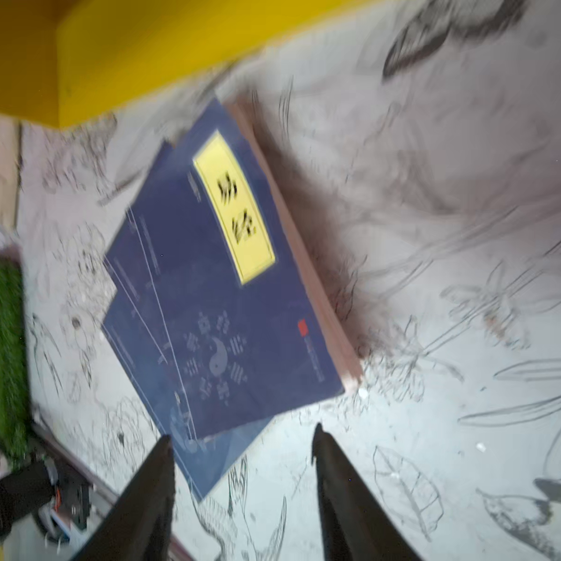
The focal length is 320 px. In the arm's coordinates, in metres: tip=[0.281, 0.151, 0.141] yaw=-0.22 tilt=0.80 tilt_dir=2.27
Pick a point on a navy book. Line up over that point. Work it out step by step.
Navy book: at (252, 367)
Going straight down, the gripper lands at: (339, 380)
Error right in the image ≈ -0.057 m
Error up in the image ≈ -0.006 m (as if seen from straight overhead; perspective puts the point's pixel above the landing spot)
Image right, in the arm's axes = (cos(yaw), sin(yaw)) = (cos(-0.22), sin(-0.22)) = (0.976, -0.218)
Image up, in the arm's axes = (-sin(yaw), cos(yaw)) = (0.218, 0.976)
Move = error right * image right + error up * image up = -0.057 * (0.976, -0.218) + (-0.006) * (0.218, 0.976) = (-0.057, 0.007) m
Goal = tip + move = (0.281, 0.151) + (-0.057, 0.007) = (0.224, 0.158) m
Length of the move = sqrt((-0.057)^2 + 0.007^2) = 0.057 m
Lined up to begin with (within 0.02 m)? 0.057 >= 0.02, so no
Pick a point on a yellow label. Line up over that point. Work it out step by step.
Yellow label: at (218, 168)
Going straight down, the gripper lands at: (339, 380)
Error right in the image ≈ -0.088 m
Error up in the image ≈ 0.116 m
Image right, in the arm's axes = (cos(yaw), sin(yaw)) = (cos(-0.22), sin(-0.22)) = (0.976, -0.218)
Image up, in the arm's axes = (-sin(yaw), cos(yaw)) = (0.218, 0.976)
Move = error right * image right + error up * image up = -0.088 * (0.976, -0.218) + 0.116 * (0.218, 0.976) = (-0.061, 0.132) m
Goal = tip + move = (0.281, 0.151) + (-0.061, 0.132) = (0.220, 0.283) m
Length of the move = sqrt((-0.061)^2 + 0.132^2) = 0.145 m
Lined up to begin with (within 0.02 m)? 0.145 >= 0.02, so no
